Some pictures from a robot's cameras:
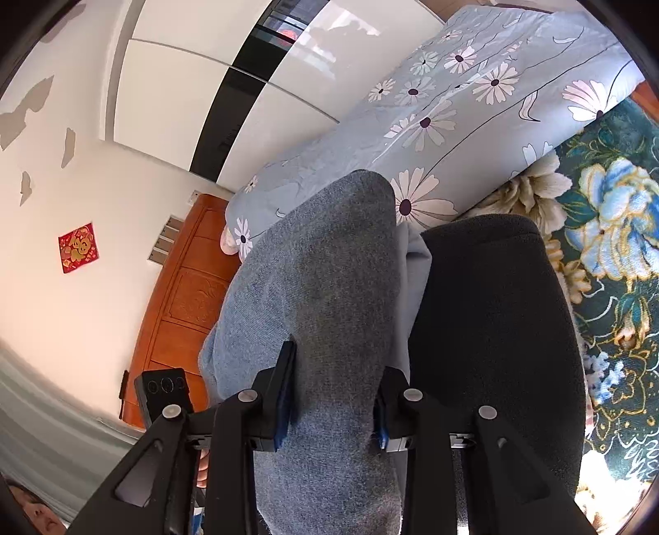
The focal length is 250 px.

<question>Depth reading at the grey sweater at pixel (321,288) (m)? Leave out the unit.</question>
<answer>0.11</answer>
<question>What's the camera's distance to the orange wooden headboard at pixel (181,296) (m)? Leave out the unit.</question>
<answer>1.39</answer>
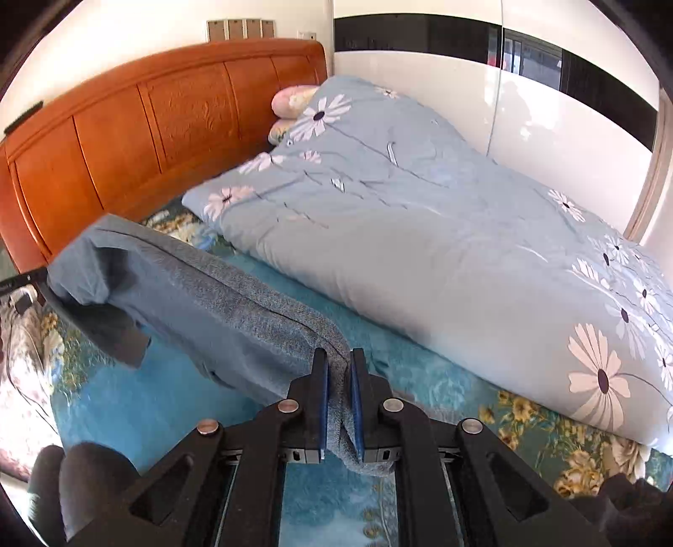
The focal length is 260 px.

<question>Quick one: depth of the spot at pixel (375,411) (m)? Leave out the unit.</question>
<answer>0.08</answer>
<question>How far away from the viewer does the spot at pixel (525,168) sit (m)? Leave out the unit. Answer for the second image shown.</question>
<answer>0.53</answer>
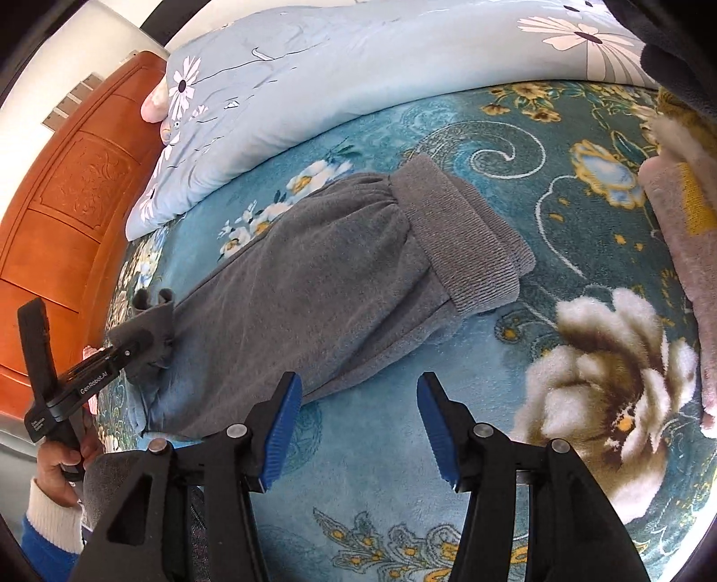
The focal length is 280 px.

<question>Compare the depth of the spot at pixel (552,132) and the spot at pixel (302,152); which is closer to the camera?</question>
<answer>spot at pixel (552,132)</answer>
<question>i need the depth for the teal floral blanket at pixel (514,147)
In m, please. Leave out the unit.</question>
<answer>0.19</answer>
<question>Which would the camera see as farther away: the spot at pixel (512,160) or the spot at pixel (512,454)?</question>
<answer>spot at pixel (512,160)</answer>
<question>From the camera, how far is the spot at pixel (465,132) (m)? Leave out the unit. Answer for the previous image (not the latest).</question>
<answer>0.58</answer>
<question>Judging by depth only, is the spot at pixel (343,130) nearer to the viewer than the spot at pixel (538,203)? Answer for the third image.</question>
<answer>No.</answer>
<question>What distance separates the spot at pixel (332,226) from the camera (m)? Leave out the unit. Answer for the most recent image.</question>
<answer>0.19</answer>
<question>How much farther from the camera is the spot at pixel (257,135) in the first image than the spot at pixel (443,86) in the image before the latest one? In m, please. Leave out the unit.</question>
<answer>1.07</answer>
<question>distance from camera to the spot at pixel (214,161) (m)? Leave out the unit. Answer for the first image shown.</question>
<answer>1.80</answer>
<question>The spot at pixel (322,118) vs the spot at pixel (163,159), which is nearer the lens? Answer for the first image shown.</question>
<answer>spot at pixel (322,118)</answer>
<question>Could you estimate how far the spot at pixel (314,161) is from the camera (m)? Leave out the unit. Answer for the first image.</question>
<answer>1.24</answer>
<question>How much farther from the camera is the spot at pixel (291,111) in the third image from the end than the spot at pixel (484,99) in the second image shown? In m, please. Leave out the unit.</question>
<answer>0.95</answer>
